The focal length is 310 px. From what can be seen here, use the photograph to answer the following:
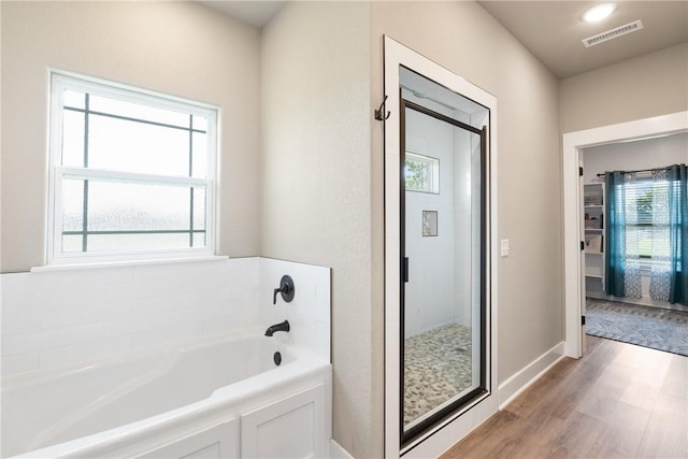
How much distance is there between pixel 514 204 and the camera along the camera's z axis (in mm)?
2465

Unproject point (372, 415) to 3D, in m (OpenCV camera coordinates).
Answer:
(0.14, 0.88, 1.48)

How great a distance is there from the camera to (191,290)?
7.14 feet

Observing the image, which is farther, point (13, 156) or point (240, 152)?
point (240, 152)

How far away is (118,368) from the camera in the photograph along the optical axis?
72.9 inches

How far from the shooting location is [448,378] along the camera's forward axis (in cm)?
216

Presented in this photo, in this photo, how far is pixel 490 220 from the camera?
220cm

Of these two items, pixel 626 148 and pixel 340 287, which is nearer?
pixel 340 287

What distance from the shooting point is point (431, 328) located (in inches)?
84.0

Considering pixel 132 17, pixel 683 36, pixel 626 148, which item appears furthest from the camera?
pixel 626 148

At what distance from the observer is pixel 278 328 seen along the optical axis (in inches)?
80.4

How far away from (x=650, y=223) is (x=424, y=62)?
5.45 metres

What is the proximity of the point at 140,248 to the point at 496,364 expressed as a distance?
256cm

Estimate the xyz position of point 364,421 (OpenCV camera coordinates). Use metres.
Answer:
(0.10, 0.93, 1.51)

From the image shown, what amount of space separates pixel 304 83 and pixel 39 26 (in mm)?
1452

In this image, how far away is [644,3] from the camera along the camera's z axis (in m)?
2.13

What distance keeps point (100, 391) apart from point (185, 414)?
93 centimetres

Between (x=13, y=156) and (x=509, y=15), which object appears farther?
(x=509, y=15)

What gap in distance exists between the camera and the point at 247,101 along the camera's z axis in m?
2.45

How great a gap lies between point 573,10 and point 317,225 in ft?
7.77

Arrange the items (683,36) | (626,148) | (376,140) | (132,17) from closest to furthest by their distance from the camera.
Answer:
(376,140), (132,17), (683,36), (626,148)

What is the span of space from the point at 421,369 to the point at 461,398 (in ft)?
1.04

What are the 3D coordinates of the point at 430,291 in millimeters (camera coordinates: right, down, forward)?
(586, 422, 2111)
